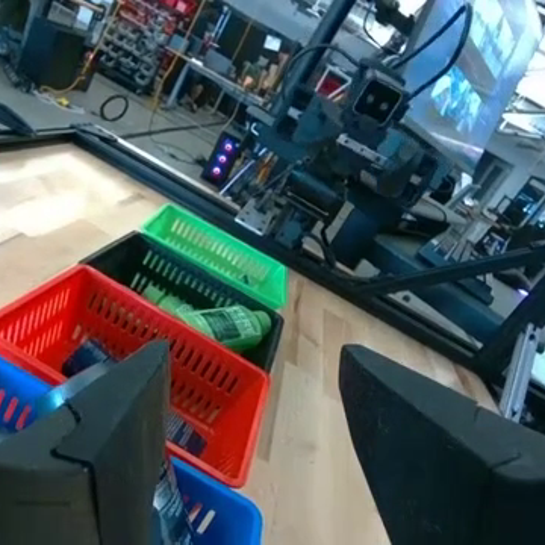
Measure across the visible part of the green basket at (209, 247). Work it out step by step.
Physical span ≈ 15.3 cm
Opposite edges: (153, 216), (286, 291)
Span in the image = √((286 − 153)² + (291 − 216)²) = 153 px
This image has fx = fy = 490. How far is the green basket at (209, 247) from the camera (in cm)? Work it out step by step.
Depth = focal length × physical span / span in the image = 490 × 15.3 / 153 = 49.0 cm
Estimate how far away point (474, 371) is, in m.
0.716
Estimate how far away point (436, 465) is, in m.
0.069
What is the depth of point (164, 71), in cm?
369.3
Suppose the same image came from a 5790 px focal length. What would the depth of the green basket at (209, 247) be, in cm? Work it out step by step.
Depth = focal length × physical span / span in the image = 5790 × 15.3 / 153 = 579.0 cm
